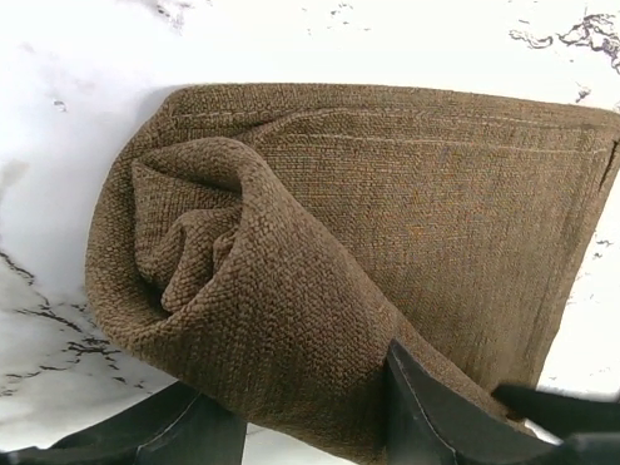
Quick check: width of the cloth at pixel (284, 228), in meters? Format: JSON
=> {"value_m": 0.100}
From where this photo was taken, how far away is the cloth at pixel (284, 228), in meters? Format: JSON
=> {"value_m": 0.109}
